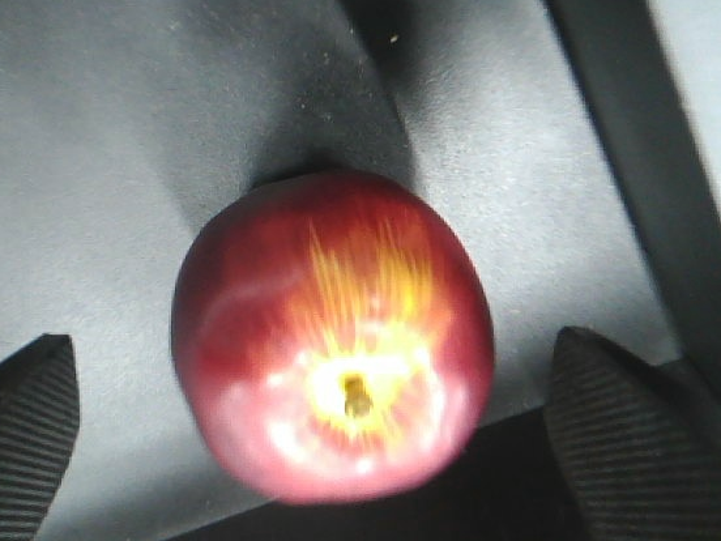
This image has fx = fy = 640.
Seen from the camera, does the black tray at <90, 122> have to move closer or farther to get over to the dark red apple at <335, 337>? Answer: Closer
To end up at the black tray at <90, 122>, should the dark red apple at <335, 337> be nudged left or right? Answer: Left
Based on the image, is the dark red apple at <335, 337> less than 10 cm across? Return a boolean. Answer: True
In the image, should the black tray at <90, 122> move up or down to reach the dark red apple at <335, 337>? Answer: Down
